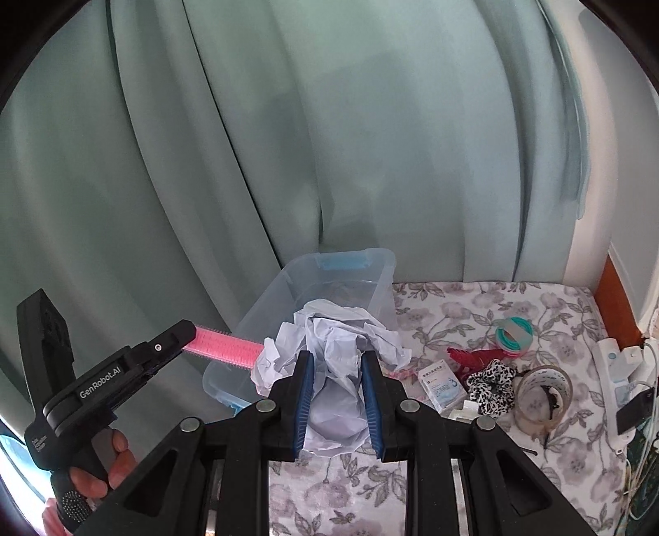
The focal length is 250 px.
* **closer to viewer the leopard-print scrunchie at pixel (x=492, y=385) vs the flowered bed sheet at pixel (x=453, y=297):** The leopard-print scrunchie
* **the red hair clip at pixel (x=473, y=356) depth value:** 31 cm
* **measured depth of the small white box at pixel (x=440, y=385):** 32 cm
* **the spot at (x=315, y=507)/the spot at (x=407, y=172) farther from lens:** The spot at (x=407, y=172)
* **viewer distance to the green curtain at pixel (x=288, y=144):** 38 cm
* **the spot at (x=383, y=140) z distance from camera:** 32 cm
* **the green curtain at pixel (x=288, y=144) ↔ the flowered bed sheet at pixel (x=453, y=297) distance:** 43 cm
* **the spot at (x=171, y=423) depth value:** 34 cm
